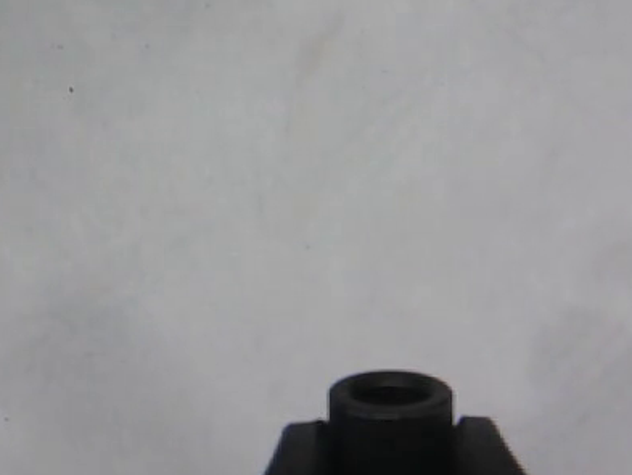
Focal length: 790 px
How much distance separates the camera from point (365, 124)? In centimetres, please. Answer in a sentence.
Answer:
In this image, the depth of point (365, 124) is roughly 30.1 cm.
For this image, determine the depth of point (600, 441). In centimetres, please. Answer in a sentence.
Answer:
The distance from the camera to point (600, 441) is 29.8 cm.
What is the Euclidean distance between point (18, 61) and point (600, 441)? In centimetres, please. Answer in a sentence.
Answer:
Between point (18, 61) and point (600, 441), the distance is 25.7 cm.
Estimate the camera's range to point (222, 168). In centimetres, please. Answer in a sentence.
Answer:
The distance between the lens and point (222, 168) is 29.7 cm.
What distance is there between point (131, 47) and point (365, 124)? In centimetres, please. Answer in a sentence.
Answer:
The actual distance between point (131, 47) and point (365, 124) is close to 9.0 cm.
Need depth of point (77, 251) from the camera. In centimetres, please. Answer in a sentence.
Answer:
The camera is separated from point (77, 251) by 29.3 cm.
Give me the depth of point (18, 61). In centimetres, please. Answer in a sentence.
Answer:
In this image, the depth of point (18, 61) is roughly 29.6 cm.
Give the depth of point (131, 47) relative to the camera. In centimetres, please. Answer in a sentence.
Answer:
The distance from the camera to point (131, 47) is 29.8 cm.
